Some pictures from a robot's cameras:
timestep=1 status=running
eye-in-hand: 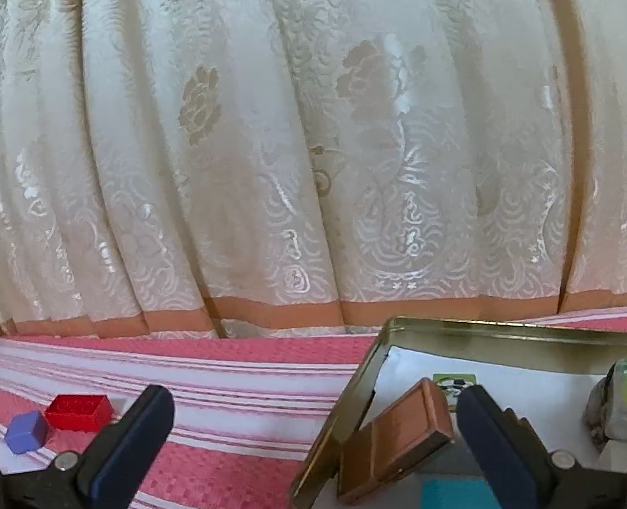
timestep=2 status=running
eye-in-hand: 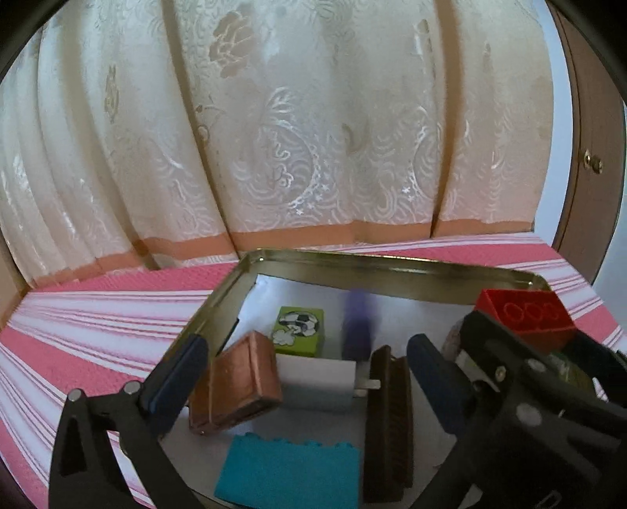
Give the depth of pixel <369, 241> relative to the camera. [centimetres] The camera is 31.2 cm from pixel <369, 241>.
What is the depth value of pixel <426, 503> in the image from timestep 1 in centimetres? Somewhere near 11.7 cm.
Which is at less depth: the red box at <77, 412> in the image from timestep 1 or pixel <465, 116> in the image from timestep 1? The red box at <77, 412> in the image from timestep 1 is closest.
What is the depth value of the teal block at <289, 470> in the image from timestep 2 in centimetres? Estimated at 8.0 cm.
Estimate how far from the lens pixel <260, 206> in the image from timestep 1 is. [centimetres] 33.1 cm.
